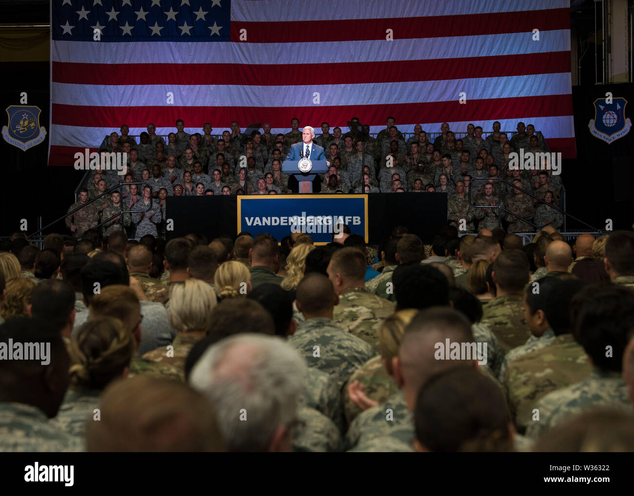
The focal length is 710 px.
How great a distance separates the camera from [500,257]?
420cm

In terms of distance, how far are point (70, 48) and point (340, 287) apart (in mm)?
12314

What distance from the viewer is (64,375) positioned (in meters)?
2.13

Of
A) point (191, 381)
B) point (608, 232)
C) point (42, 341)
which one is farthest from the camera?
point (608, 232)

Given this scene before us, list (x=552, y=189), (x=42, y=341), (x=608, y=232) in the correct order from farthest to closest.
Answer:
(x=552, y=189) > (x=608, y=232) > (x=42, y=341)

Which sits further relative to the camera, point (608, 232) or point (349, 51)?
point (349, 51)

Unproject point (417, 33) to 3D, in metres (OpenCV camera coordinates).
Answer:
(2.09, -4.48, 14.74)

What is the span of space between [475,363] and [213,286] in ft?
8.46

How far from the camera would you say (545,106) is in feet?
48.0

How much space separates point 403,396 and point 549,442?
4.40 ft

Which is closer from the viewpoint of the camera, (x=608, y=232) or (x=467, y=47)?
(x=608, y=232)

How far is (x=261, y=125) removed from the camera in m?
14.9

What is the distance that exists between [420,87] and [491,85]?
1.47m

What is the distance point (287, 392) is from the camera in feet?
5.21

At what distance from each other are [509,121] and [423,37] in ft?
8.27

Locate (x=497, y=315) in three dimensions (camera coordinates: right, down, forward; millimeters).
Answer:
(1035, 391, 4062)

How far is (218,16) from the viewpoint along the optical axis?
14828 mm

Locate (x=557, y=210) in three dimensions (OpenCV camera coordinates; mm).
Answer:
(4059, -639, 11953)

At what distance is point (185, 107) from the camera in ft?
49.7

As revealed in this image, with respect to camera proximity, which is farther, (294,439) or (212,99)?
(212,99)

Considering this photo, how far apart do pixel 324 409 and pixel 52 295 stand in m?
1.47

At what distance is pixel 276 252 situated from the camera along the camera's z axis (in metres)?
5.82

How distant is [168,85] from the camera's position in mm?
15086
